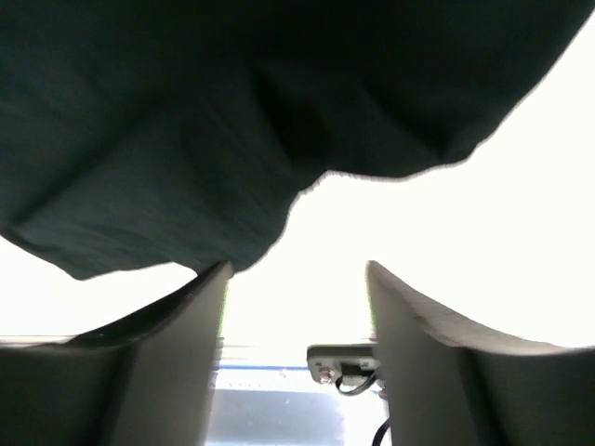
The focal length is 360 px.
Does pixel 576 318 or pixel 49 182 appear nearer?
pixel 49 182

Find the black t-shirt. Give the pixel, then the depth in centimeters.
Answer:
(187, 139), 14.2 centimeters

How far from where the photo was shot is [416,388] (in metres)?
0.088

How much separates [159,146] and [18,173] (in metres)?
0.076

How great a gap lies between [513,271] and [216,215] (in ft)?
0.569

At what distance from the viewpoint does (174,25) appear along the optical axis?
4.41 inches

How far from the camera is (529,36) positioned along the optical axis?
0.337ft

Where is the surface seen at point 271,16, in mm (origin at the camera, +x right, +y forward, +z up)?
(-8, 108, 63)

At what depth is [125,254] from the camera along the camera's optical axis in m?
0.196

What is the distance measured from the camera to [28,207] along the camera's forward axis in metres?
0.181

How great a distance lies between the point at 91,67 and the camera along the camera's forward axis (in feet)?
0.412

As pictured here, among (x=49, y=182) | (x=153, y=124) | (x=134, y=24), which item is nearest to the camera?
(x=134, y=24)

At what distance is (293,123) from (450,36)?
0.058 m

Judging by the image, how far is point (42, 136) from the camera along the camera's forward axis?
0.149 m

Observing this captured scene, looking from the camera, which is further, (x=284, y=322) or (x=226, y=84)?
(x=284, y=322)

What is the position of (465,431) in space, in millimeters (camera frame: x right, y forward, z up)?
(31, 67, -38)

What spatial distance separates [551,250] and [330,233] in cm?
12.1

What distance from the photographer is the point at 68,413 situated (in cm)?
5.4
